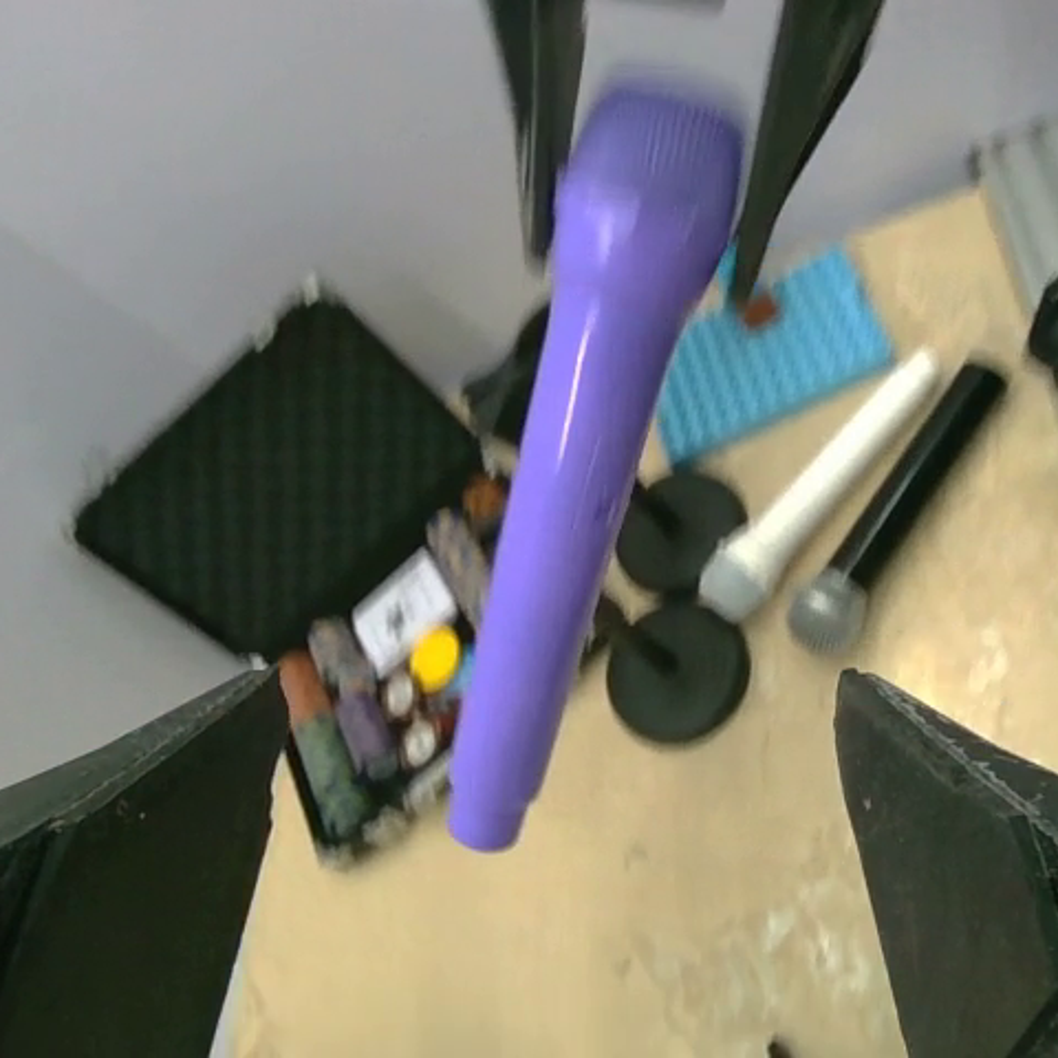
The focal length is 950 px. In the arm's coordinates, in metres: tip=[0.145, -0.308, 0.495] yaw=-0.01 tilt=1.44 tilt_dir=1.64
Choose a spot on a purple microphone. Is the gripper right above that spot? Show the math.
Purple microphone: pixel (651, 175)
Spot straight below the gripper: (1041, 1006)
Offset right in the image ~ 0.015 m (measured in the arm's xy plane; from this camera angle, the point appears left of the landing spot)
Offset up in the image ~ 0.132 m
Image right, in the arm's axes = (cos(yaw), sin(yaw)) = (cos(-0.01), sin(-0.01)) = (1.000, -0.010)
Image up, in the arm's axes = (-sin(yaw), cos(yaw)) = (0.010, 1.000)
Move = offset right * image right + offset up * image up = 0.015 * (1.000, -0.010) + 0.132 * (0.010, 1.000) = (0.016, 0.132) m
Goal = tip + move = (0.145, -0.308) + (0.016, 0.132) = (0.161, -0.176) m
Distance to move = sqrt(0.016**2 + 0.132**2) = 0.133 m
Lined up (within 0.02 m)? 0.133 >= 0.02, so no
